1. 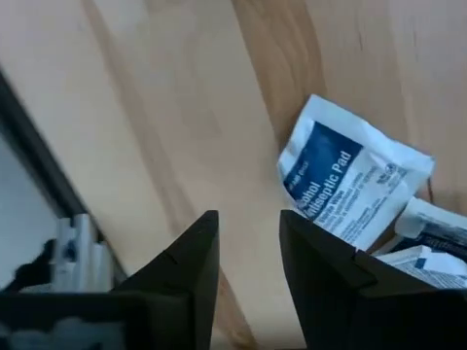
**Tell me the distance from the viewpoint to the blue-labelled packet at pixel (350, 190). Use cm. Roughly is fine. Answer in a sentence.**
The z-distance from the camera to the blue-labelled packet at pixel (350, 190) is 11 cm.

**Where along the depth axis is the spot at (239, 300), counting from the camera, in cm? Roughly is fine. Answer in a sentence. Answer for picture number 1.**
The camera sees the spot at (239, 300) at a depth of 16 cm.

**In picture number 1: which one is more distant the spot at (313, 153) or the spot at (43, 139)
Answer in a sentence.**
Between the spot at (313, 153) and the spot at (43, 139), the greater distance from the camera belongs to the spot at (43, 139).

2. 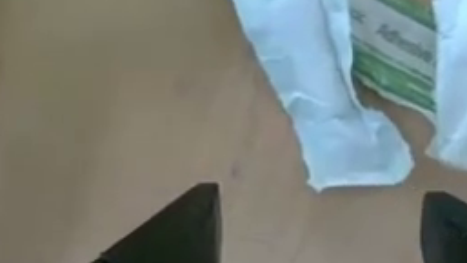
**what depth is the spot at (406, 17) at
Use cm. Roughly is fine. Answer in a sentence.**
Seen from the camera, the spot at (406, 17) lies at a depth of 12 cm.

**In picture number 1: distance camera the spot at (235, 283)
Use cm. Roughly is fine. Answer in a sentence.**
The spot at (235, 283) appears at a camera distance of 16 cm.

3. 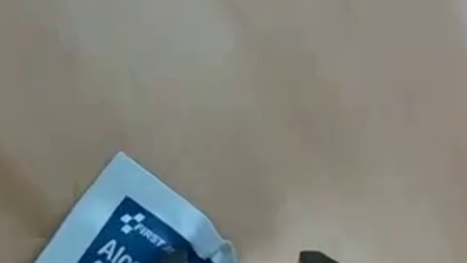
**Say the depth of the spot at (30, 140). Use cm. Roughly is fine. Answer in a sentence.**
In this image, the depth of the spot at (30, 140) is roughly 10 cm.

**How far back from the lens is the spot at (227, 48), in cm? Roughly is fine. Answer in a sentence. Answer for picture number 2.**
Along the camera's viewing axis, the spot at (227, 48) is 12 cm out.

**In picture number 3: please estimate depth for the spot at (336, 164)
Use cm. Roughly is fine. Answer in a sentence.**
Along the camera's viewing axis, the spot at (336, 164) is 12 cm out.

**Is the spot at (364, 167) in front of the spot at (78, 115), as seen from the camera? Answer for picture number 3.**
No

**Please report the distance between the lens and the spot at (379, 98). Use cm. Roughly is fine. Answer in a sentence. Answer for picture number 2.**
From the lens, the spot at (379, 98) is about 12 cm away.

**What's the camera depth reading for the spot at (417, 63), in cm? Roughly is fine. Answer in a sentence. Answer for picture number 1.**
The camera depth at the spot at (417, 63) is 10 cm.

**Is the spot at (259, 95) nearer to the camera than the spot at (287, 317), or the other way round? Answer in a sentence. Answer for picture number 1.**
For the spot at (287, 317) versus the spot at (259, 95), closer to the camera is the spot at (259, 95).

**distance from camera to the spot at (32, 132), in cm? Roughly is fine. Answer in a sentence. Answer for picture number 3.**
Seen from the camera, the spot at (32, 132) lies at a depth of 10 cm.

